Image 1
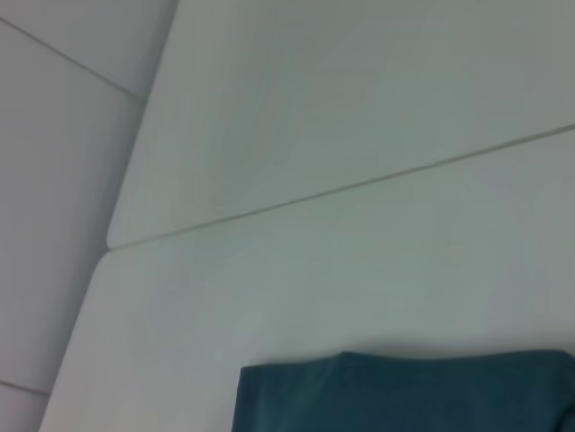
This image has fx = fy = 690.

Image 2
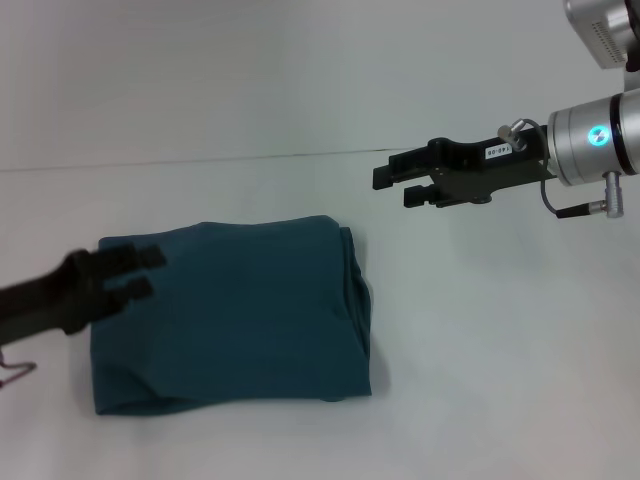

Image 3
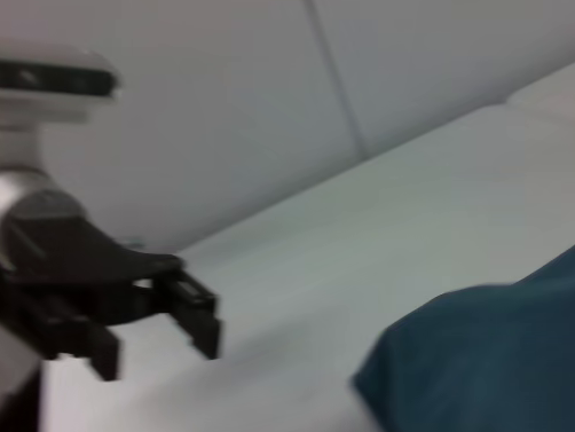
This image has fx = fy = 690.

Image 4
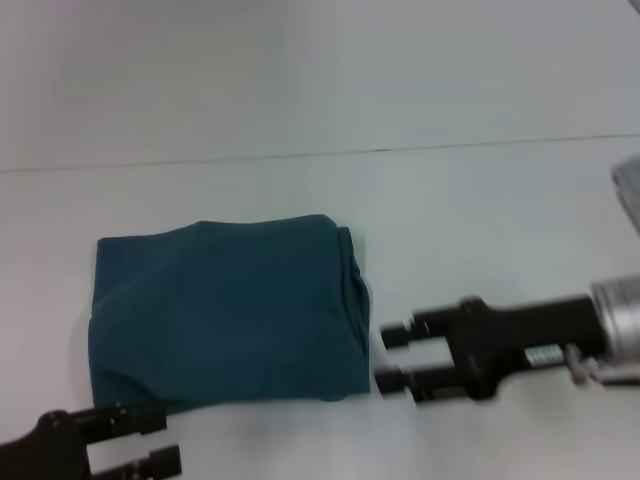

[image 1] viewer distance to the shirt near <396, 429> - 378 mm.
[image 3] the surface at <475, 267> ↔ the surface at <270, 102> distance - 367 mm.
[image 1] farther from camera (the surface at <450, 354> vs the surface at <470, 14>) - The surface at <470, 14>.
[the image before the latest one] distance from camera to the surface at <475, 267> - 547 mm.
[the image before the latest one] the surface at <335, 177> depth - 866 mm.
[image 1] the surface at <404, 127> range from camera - 499 mm.
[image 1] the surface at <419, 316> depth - 417 mm.
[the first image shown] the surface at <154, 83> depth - 916 mm.
